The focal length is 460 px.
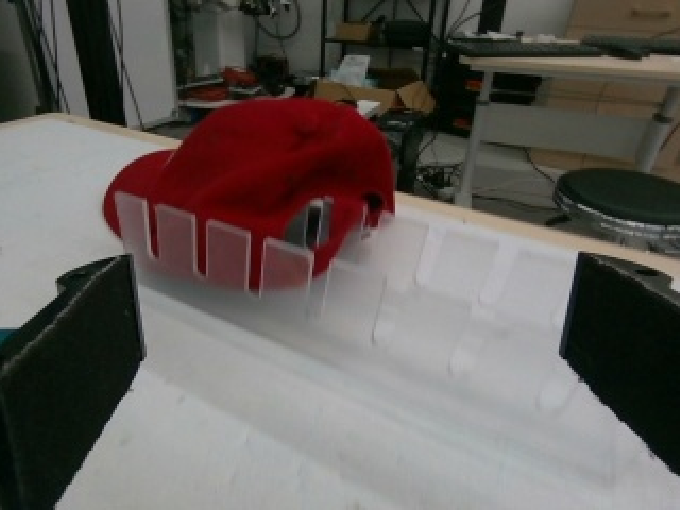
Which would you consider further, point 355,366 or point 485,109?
point 485,109

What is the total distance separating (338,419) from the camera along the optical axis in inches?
8.92

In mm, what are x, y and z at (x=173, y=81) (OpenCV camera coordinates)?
(-953, -990, 2559)

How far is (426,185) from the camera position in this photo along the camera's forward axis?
2.177 m

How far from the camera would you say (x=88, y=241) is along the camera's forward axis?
35.2 centimetres

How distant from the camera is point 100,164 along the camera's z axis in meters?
0.488

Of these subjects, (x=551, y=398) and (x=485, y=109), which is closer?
(x=551, y=398)

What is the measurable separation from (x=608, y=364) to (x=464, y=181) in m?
1.893

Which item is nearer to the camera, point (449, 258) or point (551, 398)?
point (551, 398)

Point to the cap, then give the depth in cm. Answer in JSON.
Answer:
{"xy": [264, 175], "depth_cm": 26.7}

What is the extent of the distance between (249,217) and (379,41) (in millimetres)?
3005

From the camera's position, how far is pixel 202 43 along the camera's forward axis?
3024mm

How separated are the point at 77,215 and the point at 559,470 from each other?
391 millimetres

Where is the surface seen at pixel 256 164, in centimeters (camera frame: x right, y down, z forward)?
(-5.0, -5.4, 27.1)

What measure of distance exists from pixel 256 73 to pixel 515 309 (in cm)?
329.3

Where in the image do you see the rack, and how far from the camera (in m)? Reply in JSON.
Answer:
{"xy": [362, 283], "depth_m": 0.219}

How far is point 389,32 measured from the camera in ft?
9.223

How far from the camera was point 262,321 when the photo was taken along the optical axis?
264 millimetres

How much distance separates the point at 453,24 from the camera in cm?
286.8
